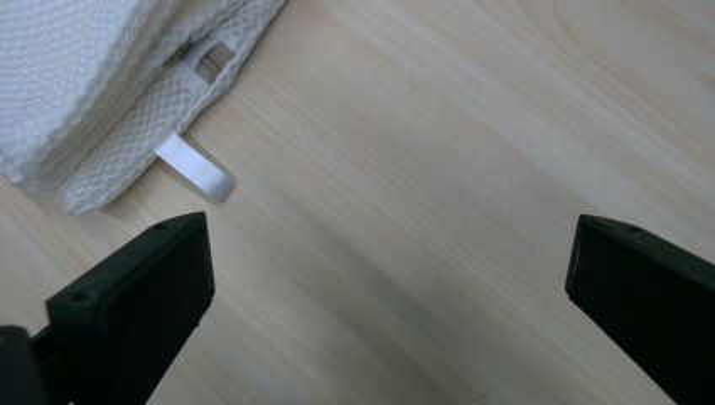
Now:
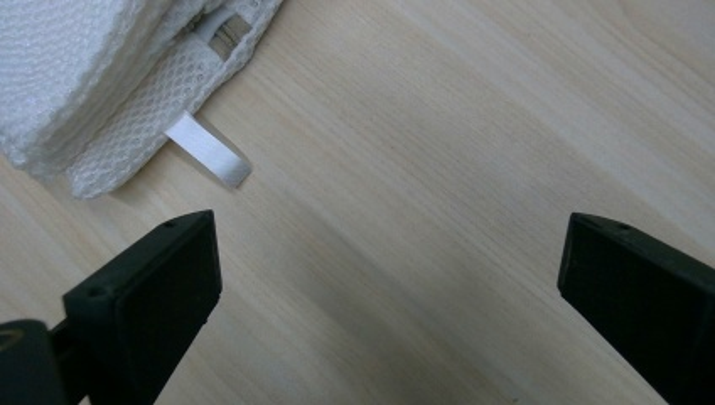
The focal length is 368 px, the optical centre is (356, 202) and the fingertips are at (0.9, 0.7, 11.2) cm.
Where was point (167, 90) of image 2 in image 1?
[156, 112]
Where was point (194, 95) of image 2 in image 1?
[181, 116]
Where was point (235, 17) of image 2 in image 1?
[219, 45]
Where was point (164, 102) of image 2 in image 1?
[153, 123]
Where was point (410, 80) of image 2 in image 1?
[381, 100]
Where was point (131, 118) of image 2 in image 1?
[121, 138]
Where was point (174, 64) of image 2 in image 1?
[163, 89]
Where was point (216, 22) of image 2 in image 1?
[202, 50]
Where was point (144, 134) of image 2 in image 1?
[134, 152]
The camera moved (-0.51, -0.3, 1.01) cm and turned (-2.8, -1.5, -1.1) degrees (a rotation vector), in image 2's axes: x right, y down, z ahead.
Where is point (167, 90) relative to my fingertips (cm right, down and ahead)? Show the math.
Same point in image 1: (156, 112)
Lens distortion: small
With the camera's turn undone = (156, 112) rotated by (2.8, 1.5, 1.1) degrees = (168, 90)
Disparity in x = 168 - 167 = 1 px, too small to triangulate
Depth by eye ≈ 12.9 cm
Right of the camera = (x - centre x) × depth / focal length = (167 - 356) × 12.9 / 368 = -6.6 cm
Down from the camera = (y - centre y) × depth / focal length = (90 - 202) × 12.9 / 368 = -3.9 cm
From the fingertips = (right, down, depth) - fingertips = (-6.6, -3.9, 12.9) - (0.9, 0.7, 11.2) = (-7.5, -4.6, 1.7) cm
Between the fingers? no
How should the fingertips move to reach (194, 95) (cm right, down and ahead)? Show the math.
Same point in image 1: (181, 116)
Lens distortion: small
With the camera's turn undone = (181, 116) rotated by (2.8, 1.5, 1.1) degrees = (192, 95)
Disparity in x = 192 - 194 = -2 px, too small to triangulate
Depth by eye ≈ 13.1 cm
Right of the camera = (x - centre x) × depth / focal length = (194 - 356) × 13.1 / 368 = -5.8 cm
Down from the camera = (y - centre y) × depth / focal length = (95 - 202) × 13.1 / 368 = -3.8 cm
From the fingertips = (right, down, depth) - fingertips = (-5.8, -3.8, 13.1) - (0.9, 0.7, 11.2) = (-6.7, -4.5, 1.9) cm
Between the fingers? no
